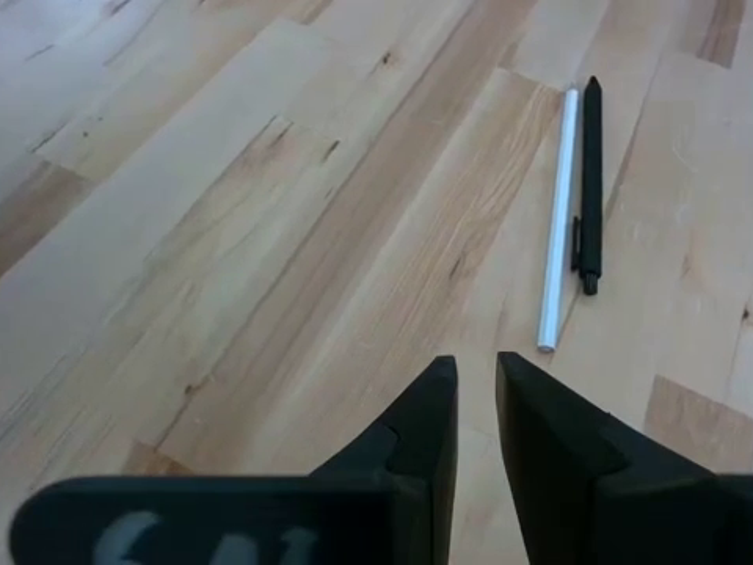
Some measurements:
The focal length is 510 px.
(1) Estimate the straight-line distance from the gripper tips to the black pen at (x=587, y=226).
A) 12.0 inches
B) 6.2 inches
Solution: B
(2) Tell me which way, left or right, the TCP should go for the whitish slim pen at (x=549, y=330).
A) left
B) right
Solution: B
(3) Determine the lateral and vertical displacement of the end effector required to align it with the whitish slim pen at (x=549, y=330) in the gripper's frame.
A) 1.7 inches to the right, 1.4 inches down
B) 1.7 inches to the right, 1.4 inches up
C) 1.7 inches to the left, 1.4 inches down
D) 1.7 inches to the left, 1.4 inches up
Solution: A
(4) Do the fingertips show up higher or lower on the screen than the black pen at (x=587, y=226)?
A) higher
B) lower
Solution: B
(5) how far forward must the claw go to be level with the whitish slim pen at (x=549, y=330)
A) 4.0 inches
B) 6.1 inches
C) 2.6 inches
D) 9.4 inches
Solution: A
